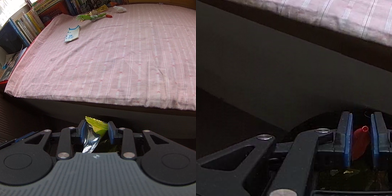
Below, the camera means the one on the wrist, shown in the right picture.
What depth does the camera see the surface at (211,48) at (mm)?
571
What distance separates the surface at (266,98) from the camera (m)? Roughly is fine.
0.68
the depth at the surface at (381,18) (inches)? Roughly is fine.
10
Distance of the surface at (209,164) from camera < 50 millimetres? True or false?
false
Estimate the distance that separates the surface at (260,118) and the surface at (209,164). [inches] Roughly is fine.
32
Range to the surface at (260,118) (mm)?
884
